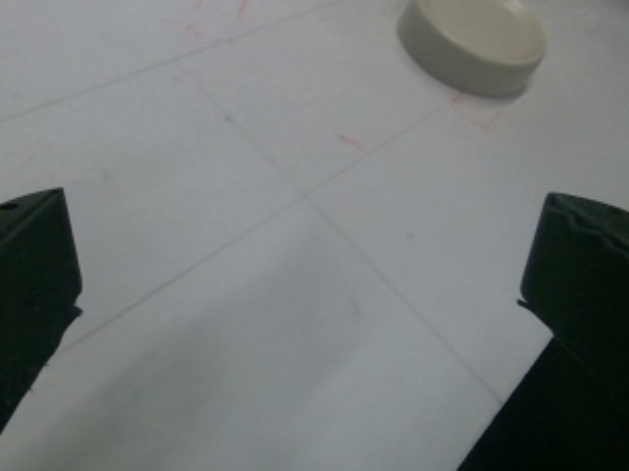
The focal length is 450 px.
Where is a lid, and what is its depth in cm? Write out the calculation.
Pixel: (473, 42)
Endpoints: (408, 49), (545, 49)
Size in pixels = 545 - 408 = 137 px
True size ≈ 7.8 cm
Distance = focal length × true size / size in pixels = 450 × 7.8 / 137 = 25.6 cm
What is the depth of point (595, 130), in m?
0.258
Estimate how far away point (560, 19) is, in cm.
31.6
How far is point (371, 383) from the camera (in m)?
0.152
